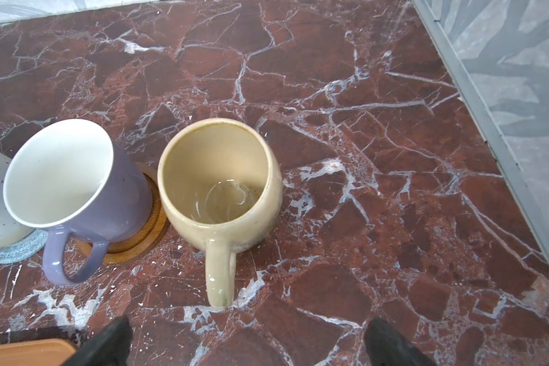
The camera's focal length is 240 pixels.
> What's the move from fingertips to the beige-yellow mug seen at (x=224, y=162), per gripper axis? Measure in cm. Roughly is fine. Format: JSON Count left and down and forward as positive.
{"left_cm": 2, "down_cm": -1, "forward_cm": 15}
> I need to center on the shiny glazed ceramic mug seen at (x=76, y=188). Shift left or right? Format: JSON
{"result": "left"}
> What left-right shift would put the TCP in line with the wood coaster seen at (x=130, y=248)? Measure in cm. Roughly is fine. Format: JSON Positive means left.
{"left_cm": 11}
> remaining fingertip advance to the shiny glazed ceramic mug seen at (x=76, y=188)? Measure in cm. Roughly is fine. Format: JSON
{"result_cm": 16}
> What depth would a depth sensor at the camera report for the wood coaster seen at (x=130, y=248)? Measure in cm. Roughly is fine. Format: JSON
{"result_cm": 25}
